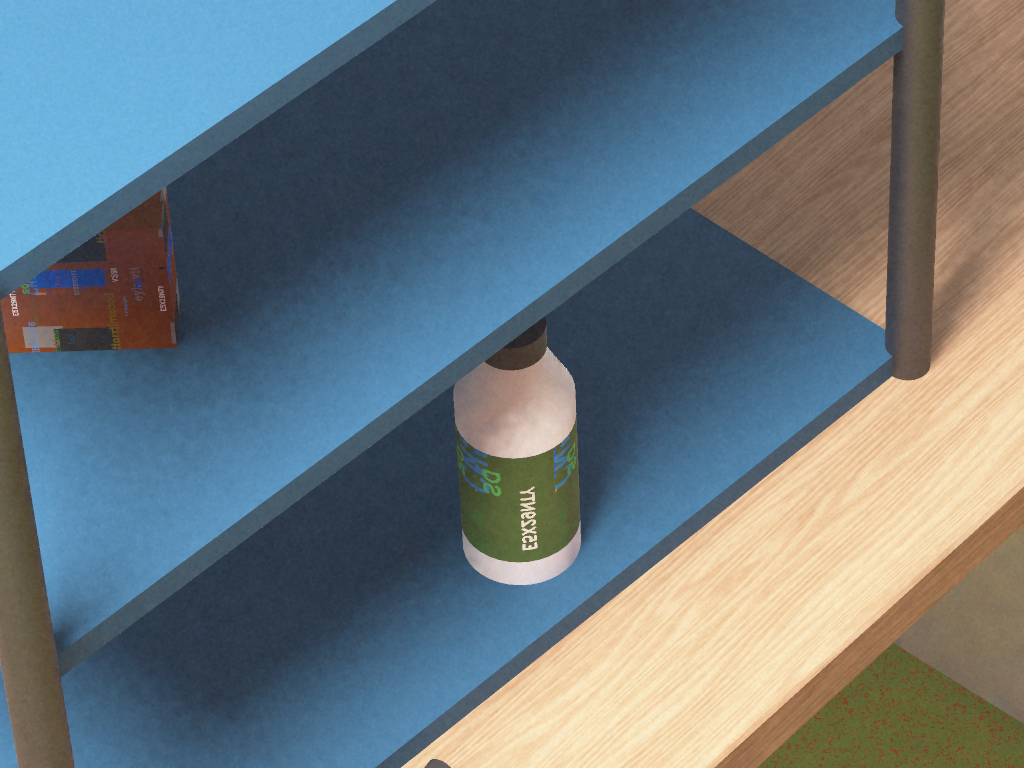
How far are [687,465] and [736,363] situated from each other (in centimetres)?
6.9

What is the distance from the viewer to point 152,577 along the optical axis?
1775 millimetres

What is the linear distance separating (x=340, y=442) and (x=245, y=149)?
0.178 metres

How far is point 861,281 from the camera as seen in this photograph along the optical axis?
7.157 feet

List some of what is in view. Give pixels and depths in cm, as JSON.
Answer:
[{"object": "bottle", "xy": [518, 463], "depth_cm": 198.1}]

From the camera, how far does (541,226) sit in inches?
75.00

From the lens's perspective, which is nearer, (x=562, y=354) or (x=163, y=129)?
(x=163, y=129)

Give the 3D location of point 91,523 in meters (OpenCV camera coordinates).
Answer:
(-0.164, 0.054, 1.796)

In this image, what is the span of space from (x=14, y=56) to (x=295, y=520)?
43.1 centimetres

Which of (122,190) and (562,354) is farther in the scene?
(562,354)

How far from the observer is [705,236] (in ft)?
7.180

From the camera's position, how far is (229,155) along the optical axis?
1.942 m

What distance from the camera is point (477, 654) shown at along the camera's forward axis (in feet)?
6.590

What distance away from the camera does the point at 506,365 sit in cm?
195.5

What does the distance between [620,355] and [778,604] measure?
0.160 m

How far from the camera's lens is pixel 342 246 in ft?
6.237

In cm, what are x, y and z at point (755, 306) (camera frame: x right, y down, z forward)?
(11.4, -3.6, 215.4)

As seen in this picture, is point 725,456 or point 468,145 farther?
point 725,456
